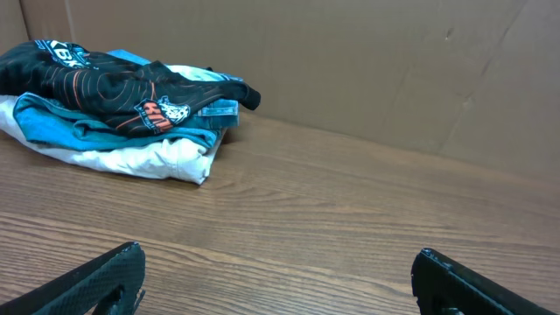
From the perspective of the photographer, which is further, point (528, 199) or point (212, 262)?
point (528, 199)

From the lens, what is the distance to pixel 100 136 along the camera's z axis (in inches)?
13.90

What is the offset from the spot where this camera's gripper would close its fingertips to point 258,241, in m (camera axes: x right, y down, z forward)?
(-0.024, 0.059, 0.222)

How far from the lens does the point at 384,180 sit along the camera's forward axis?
0.493m

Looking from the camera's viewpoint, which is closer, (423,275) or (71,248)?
(423,275)

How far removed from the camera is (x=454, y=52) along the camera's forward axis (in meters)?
0.524

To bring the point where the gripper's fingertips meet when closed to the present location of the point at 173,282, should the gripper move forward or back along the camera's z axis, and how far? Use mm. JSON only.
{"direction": "forward", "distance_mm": 160}

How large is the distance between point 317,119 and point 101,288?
56.5 cm

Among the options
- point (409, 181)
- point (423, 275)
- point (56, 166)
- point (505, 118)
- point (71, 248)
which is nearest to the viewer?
point (423, 275)

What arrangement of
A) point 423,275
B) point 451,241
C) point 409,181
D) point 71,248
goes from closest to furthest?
1. point 423,275
2. point 71,248
3. point 451,241
4. point 409,181

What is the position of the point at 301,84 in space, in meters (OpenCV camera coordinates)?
(0.041, -0.149, 0.573)

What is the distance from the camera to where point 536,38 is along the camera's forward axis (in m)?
0.504

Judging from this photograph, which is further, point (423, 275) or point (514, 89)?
point (514, 89)

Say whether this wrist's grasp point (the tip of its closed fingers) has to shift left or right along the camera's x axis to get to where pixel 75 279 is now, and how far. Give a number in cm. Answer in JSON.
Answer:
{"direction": "left", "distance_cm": 4.7}

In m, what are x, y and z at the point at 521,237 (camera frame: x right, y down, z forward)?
(0.372, 0.122, 0.434)

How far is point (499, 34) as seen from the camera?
0.504m

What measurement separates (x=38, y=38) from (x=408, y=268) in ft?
2.520

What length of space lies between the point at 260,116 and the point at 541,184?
0.639 metres

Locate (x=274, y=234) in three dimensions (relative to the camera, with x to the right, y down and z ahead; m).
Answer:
(-0.008, 0.089, 0.330)

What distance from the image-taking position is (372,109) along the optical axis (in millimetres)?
592

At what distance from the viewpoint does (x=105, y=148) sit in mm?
350

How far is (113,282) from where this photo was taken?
78 millimetres

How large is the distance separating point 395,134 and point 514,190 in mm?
256

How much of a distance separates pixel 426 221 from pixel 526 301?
395 mm

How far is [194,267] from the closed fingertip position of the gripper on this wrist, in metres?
0.208

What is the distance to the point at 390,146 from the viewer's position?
24.50 inches

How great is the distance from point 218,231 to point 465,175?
523 mm
